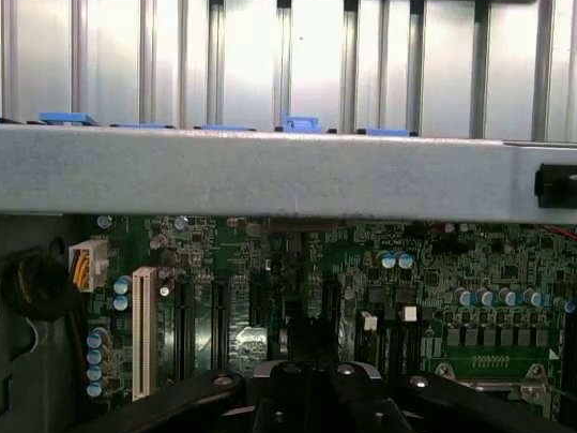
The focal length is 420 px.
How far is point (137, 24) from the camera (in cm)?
24.1
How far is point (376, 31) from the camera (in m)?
0.251
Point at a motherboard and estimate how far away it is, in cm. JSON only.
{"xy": [466, 302], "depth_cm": 23.3}
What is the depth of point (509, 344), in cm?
23.6
